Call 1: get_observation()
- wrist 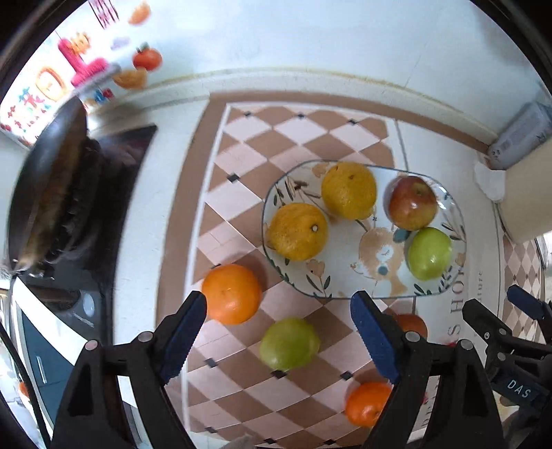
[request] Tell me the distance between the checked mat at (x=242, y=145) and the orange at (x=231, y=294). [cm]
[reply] Roughly 20.2 cm
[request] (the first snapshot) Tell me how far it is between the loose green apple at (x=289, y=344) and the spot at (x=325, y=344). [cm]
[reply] Roughly 6.4 cm
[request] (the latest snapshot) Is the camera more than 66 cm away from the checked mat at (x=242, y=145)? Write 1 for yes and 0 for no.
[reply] 0
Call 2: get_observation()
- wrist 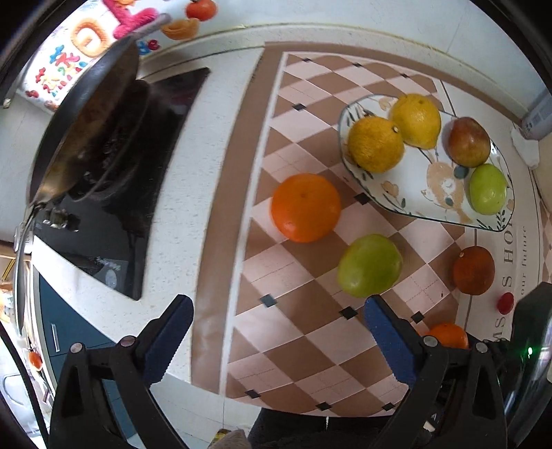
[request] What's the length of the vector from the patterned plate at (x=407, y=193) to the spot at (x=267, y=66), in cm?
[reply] Roughly 28.0 cm
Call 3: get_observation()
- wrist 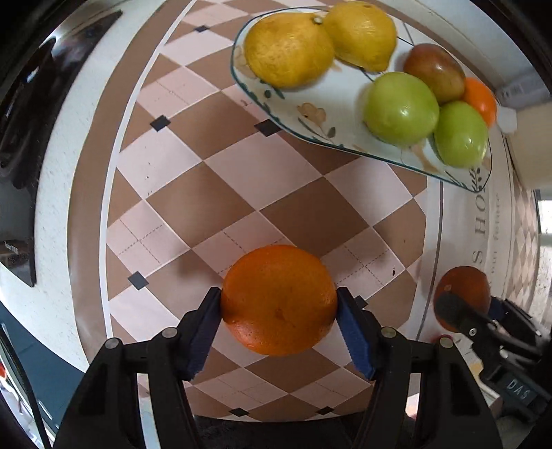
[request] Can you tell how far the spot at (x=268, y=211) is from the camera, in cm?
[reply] Roughly 13.3 cm
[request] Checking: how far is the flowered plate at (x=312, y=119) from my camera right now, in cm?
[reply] Roughly 12.7 cm
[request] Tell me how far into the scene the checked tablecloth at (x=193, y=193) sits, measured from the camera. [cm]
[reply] Roughly 12.7 cm
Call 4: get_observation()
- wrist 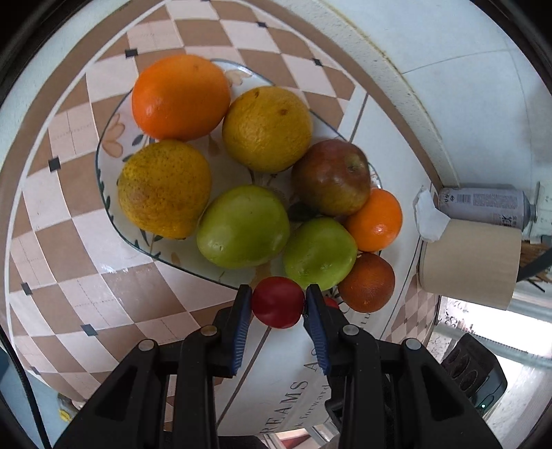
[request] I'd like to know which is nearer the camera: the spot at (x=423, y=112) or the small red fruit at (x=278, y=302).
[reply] The small red fruit at (x=278, y=302)
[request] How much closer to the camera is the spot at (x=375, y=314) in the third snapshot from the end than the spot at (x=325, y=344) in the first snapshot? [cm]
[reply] 11.9 cm
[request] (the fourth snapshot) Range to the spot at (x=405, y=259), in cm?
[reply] Roughly 29.5 cm
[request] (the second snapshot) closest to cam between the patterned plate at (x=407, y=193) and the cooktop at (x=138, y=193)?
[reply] The patterned plate
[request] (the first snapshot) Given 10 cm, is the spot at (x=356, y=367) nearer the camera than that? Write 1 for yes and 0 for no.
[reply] 0
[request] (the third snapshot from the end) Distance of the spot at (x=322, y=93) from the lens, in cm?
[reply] Roughly 23.5 cm
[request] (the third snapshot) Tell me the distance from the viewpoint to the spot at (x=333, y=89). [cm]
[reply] Roughly 12.6 cm
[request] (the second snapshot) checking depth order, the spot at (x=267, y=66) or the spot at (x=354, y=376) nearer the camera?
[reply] The spot at (x=354, y=376)
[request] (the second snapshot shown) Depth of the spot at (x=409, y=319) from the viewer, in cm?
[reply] Roughly 17.9 cm
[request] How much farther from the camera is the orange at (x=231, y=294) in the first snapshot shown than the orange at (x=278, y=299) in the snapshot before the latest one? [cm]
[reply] 10.6 cm
